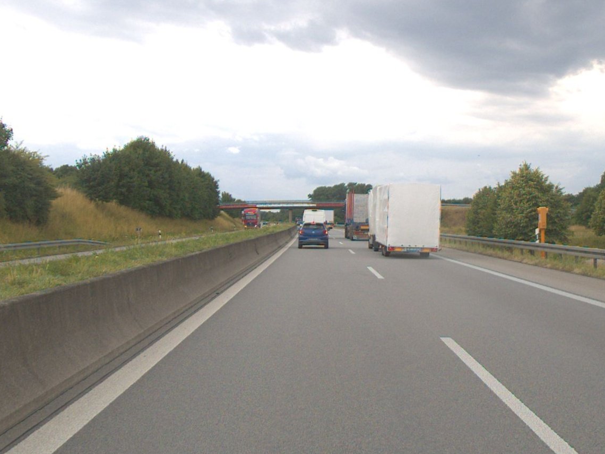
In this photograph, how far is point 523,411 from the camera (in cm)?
694

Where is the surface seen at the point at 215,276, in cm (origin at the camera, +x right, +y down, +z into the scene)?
(-197, 108, 1966)

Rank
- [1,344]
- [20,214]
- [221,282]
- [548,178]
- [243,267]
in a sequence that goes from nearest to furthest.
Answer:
[1,344] → [221,282] → [243,267] → [20,214] → [548,178]

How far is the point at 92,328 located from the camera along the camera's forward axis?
30.5 feet

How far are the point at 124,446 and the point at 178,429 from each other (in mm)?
536

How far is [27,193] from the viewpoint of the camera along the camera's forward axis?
210 feet

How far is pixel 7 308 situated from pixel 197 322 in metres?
6.17

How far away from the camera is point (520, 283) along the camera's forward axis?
21.7 m

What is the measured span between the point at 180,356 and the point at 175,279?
505 centimetres

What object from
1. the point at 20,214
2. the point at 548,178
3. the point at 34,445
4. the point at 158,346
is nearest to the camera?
the point at 34,445

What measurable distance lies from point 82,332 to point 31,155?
63.9 metres

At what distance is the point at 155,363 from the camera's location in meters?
9.29

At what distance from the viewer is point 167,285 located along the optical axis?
45.6ft

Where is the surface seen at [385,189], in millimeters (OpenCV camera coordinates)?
(3672, -1600, 37885)

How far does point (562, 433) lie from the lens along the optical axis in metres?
6.23

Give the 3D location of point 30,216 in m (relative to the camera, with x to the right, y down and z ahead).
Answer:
(-19.68, -0.75, 63.18)

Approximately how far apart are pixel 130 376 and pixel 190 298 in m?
6.80

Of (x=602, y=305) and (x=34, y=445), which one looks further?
(x=602, y=305)

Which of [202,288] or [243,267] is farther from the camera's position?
[243,267]

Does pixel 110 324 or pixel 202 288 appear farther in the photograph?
pixel 202 288

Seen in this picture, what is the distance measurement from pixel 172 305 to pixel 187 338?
7.77ft

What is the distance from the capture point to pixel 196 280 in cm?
1680

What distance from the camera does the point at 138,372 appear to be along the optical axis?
28.7ft
